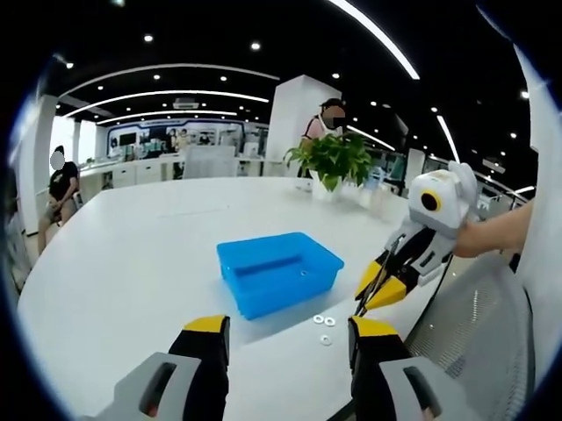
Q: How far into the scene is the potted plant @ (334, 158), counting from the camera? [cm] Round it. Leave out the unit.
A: 67
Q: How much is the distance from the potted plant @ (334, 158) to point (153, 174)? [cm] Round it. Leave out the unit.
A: 237
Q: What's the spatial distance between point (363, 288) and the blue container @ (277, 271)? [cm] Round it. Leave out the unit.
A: 17
